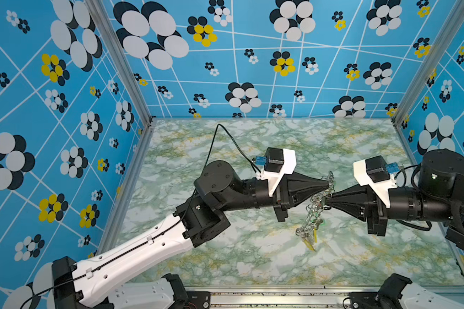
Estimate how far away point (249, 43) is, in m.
0.98
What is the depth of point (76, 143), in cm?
79.1
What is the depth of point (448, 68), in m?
0.94
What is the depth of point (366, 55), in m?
1.01
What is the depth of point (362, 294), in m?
0.76
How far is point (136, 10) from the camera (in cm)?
88.4
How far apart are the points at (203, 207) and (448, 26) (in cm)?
100.1
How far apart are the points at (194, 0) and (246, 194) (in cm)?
71.3
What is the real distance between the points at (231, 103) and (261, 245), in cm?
63.7
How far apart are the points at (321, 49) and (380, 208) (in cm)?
72.8
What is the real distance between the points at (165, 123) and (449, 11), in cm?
117.6
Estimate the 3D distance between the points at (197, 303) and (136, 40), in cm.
90.6
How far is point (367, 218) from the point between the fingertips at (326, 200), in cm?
8.0
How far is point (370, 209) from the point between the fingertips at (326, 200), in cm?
8.0
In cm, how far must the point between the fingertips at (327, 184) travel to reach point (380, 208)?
9.5
